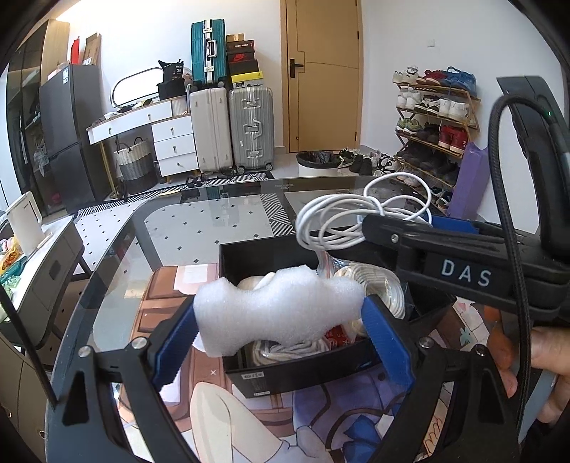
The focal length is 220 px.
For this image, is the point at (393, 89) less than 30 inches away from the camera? no
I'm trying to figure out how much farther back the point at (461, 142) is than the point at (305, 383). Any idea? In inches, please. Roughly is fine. 31
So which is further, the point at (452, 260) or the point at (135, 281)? point at (135, 281)
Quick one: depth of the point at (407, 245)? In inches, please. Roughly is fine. 3
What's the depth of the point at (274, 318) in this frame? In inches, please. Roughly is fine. 4
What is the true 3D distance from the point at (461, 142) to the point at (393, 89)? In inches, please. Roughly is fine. 42
